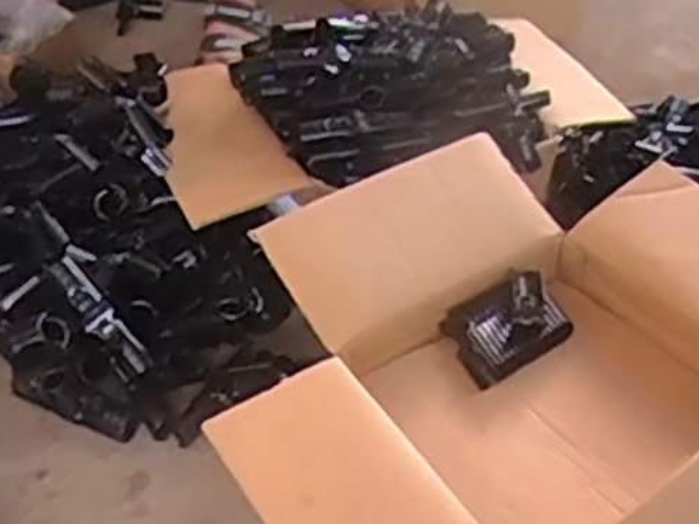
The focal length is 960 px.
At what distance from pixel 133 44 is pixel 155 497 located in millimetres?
869

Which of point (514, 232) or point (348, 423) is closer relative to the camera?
point (348, 423)

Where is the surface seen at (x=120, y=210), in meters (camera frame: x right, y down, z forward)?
(-0.247, -0.056, 1.041)

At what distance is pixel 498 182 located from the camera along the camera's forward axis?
39.14 inches

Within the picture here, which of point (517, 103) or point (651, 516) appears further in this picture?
point (517, 103)

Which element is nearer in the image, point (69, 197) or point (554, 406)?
point (554, 406)

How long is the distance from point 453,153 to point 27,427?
1.639 ft

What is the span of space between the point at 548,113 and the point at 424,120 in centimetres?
17.0

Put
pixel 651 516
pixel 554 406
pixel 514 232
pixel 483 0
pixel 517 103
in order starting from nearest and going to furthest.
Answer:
pixel 651 516
pixel 554 406
pixel 514 232
pixel 517 103
pixel 483 0

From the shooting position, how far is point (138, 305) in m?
0.96

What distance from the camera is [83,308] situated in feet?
3.05

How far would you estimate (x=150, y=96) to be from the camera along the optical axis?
1.03 metres

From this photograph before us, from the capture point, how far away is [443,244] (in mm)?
949

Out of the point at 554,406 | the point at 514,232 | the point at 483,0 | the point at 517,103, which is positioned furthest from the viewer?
the point at 483,0

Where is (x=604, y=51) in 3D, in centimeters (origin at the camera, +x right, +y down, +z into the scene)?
(42.4, -35.0, 157.7)

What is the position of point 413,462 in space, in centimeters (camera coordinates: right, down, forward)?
(5.1, 15.9, 75.8)

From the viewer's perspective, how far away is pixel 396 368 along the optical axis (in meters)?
0.88

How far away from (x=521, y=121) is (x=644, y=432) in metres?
0.39

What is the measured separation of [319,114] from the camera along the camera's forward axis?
1.06 meters

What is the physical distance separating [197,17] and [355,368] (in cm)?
94.3

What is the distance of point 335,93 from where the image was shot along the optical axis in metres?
1.07

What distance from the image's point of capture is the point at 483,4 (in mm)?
1589

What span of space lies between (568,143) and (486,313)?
395 mm
